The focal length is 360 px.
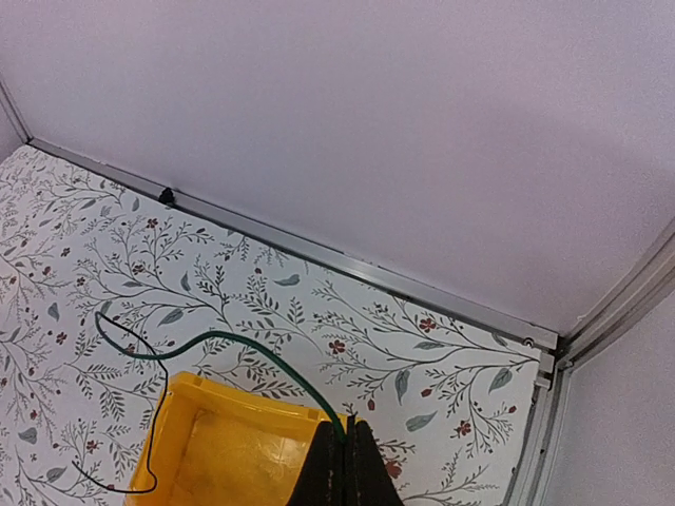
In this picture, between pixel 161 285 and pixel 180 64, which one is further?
pixel 161 285

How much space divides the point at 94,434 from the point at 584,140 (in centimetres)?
48.9

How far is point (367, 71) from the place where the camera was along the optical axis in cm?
23.7

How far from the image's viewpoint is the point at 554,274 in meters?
0.295

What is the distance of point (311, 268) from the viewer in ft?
1.285

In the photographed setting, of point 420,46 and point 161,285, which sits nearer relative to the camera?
point 420,46

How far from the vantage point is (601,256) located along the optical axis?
0.253 meters

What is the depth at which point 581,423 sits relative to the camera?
270mm

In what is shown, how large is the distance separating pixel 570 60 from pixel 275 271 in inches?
13.22

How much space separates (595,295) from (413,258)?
19.3cm

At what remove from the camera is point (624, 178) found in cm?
19.7

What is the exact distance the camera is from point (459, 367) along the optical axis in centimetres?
31.8

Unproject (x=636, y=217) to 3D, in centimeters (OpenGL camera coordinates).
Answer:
(22.9, 2.5, -21.0)

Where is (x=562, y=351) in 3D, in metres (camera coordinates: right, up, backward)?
(0.251, -0.114, -0.339)

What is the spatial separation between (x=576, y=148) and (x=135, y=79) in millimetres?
449

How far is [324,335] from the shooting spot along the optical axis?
0.343 meters
